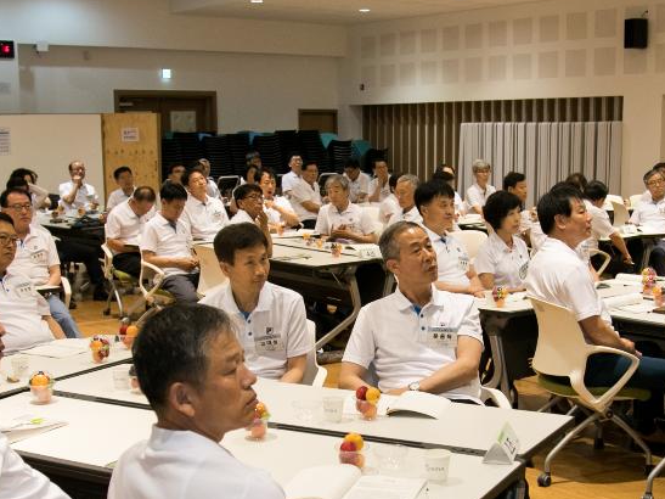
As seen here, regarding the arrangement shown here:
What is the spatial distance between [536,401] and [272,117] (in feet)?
41.4

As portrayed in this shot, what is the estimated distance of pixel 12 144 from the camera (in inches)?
587

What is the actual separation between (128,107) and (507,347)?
12.3 meters

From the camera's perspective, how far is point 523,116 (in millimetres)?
16005

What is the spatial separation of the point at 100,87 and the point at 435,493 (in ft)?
48.7

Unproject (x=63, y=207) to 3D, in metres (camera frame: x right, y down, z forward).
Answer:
(-3.33, -0.50, 13.03)

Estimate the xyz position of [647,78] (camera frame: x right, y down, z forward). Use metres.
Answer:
(4.17, -2.24, 13.82)

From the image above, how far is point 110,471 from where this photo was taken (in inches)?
119

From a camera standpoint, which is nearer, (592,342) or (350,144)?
(592,342)

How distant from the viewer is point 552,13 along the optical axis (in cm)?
1493

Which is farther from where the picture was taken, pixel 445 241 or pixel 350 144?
pixel 350 144

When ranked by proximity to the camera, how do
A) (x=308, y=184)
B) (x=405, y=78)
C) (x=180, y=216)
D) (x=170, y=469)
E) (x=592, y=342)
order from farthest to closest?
(x=405, y=78) → (x=308, y=184) → (x=180, y=216) → (x=592, y=342) → (x=170, y=469)

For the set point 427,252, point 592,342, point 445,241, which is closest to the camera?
point 427,252

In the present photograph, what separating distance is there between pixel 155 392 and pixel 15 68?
46.3 feet

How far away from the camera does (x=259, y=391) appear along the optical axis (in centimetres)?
381

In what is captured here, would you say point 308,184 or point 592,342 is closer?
point 592,342

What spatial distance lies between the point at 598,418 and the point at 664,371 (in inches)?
18.9

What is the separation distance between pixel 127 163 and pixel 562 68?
6.66m

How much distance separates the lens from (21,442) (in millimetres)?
3289

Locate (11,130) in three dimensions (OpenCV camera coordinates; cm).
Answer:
(-450, -164, 1488)

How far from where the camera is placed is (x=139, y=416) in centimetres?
356

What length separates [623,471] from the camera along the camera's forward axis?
17.2 feet

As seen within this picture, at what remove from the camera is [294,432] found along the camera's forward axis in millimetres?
3335
